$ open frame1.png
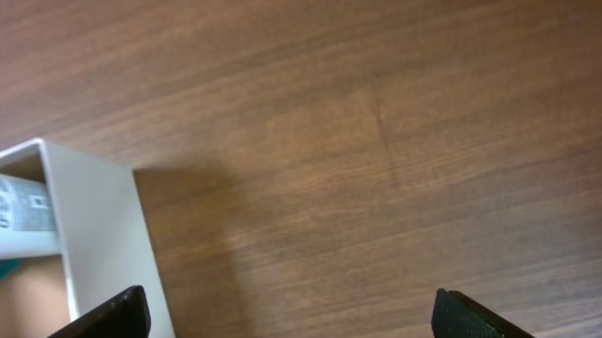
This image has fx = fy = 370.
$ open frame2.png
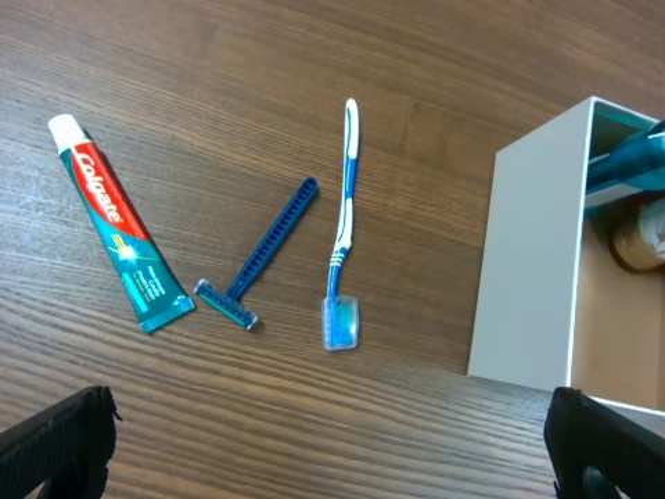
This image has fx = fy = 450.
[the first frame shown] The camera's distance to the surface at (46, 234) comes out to 239 millimetres.
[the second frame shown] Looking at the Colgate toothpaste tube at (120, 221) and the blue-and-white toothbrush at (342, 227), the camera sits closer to the Colgate toothpaste tube.
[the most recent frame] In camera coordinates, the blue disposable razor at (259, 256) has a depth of 306 millimetres.
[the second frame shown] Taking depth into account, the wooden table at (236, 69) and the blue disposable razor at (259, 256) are 141 millimetres apart.
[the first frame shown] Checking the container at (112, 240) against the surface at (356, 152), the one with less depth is the container at (112, 240).
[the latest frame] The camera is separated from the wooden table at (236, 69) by 331 millimetres.
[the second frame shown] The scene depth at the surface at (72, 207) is 287 millimetres.
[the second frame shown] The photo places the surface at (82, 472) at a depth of 84 millimetres.
